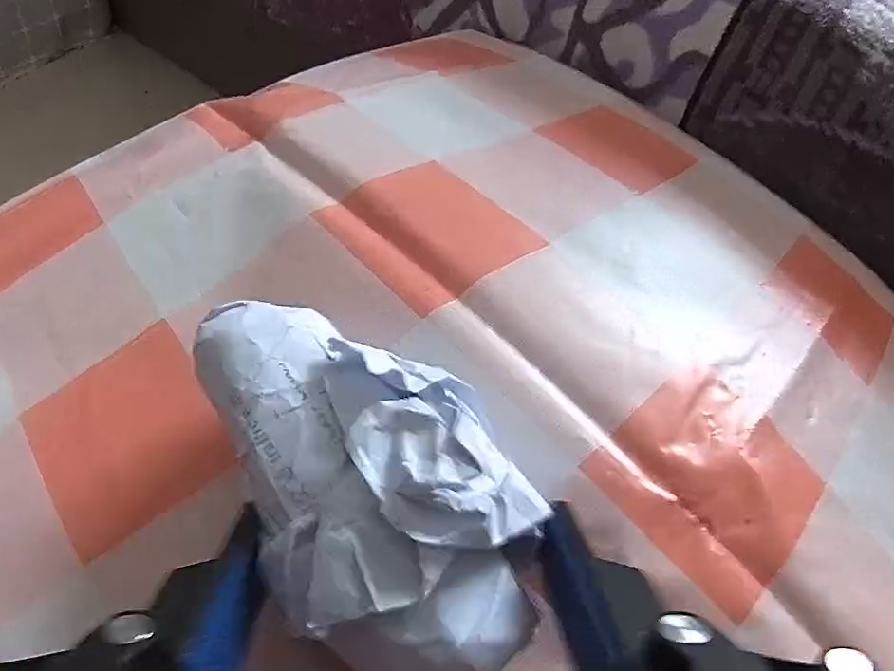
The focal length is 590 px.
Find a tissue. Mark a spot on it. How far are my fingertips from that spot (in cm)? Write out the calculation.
Where the fingertips would meet: pixel (415, 534), depth ≈ 12.9 cm
Tissue: pixel (386, 492), depth ≈ 9.5 cm
Forward = object depth - fingertip depth = 9.5 - 12.9 = -3.4 cm
Right of the fingertips ≈ -0.5 cm
Down from the fingertips ≈ -1.7 cm
Total distance = sqrt(forward^2 + right^2 + down^2) = sqrt((-3.4)^2 + (-0.5)^2 + (-1.7)^2) = 3.8 cm
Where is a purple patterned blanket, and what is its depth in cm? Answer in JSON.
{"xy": [739, 16], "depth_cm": 21.6}
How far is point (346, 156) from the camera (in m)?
0.20
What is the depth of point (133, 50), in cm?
85.6
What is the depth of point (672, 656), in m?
0.07
